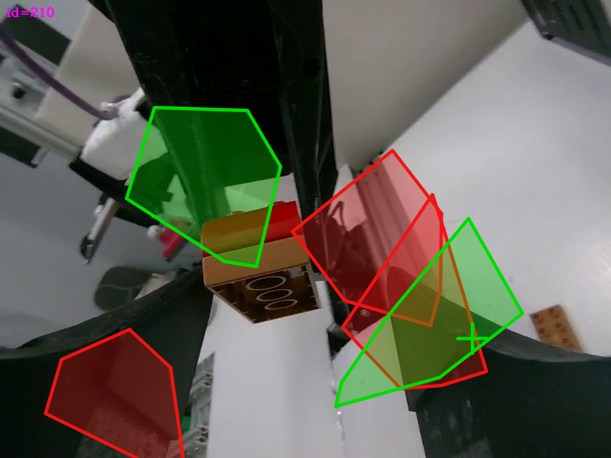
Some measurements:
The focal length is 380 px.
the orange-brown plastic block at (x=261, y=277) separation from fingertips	3.5 centimeters
